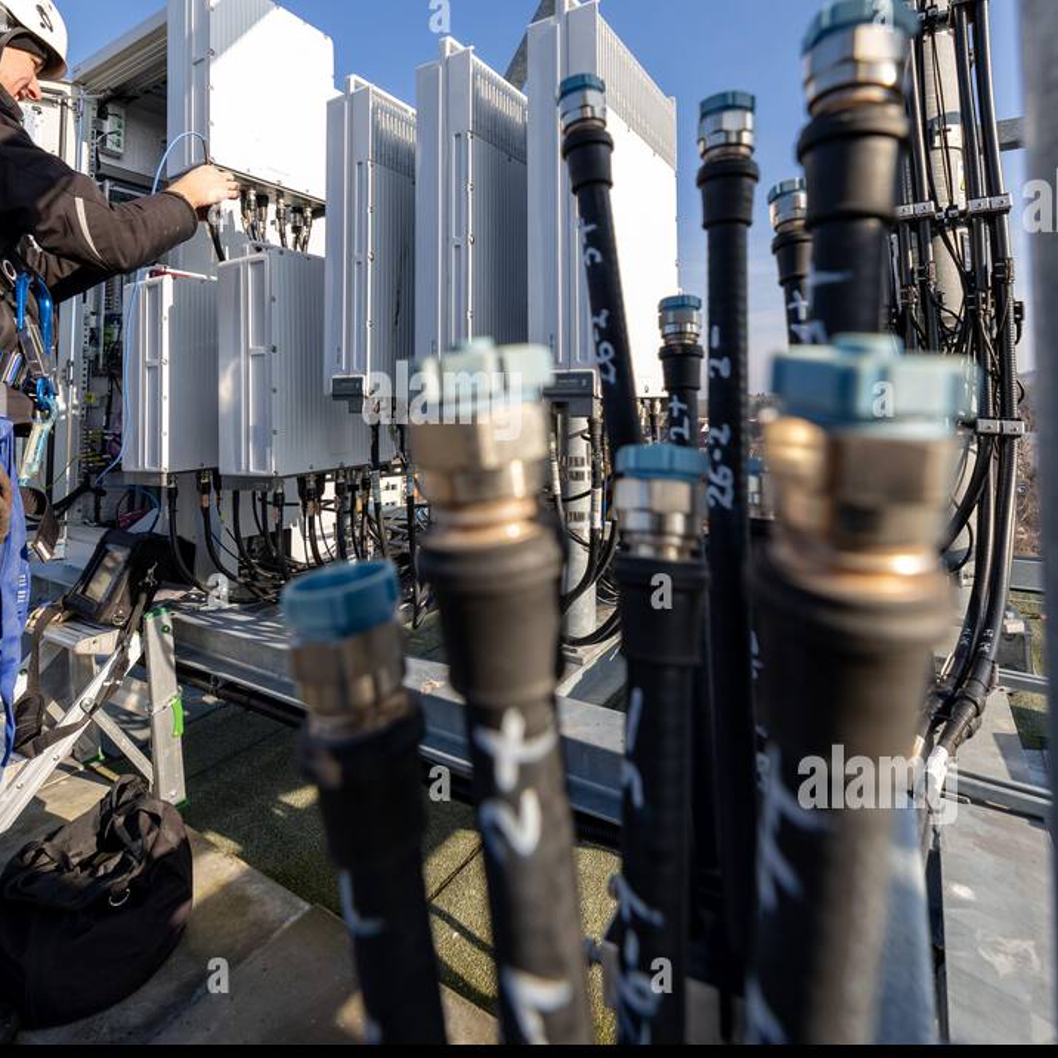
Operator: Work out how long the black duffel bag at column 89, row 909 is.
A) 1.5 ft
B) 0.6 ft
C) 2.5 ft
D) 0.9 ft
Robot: A)
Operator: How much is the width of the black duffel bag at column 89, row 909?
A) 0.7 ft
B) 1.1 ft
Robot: B)
